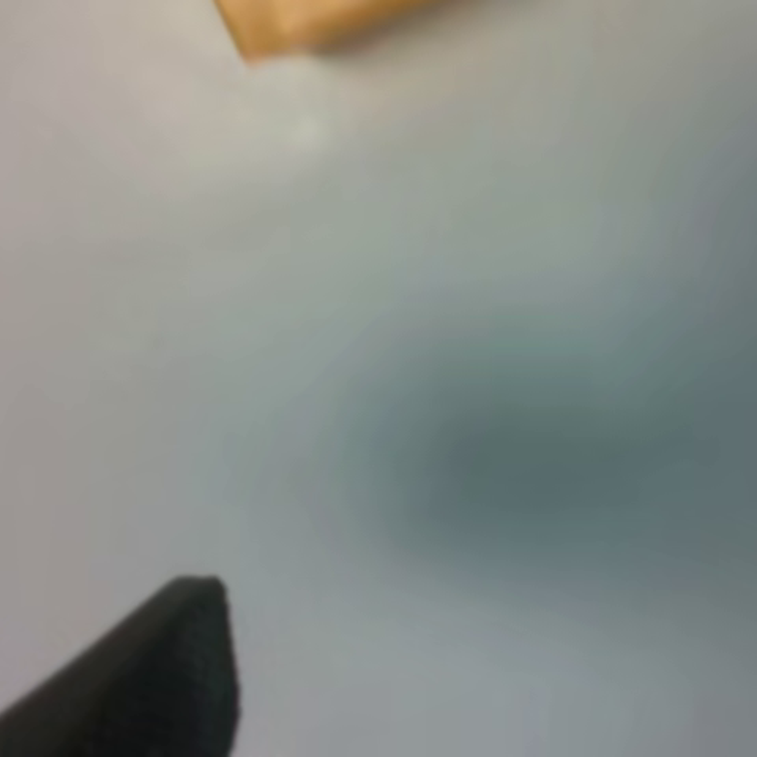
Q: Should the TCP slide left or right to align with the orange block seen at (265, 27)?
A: left
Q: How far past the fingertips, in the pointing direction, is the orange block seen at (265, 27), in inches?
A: 2.9 in
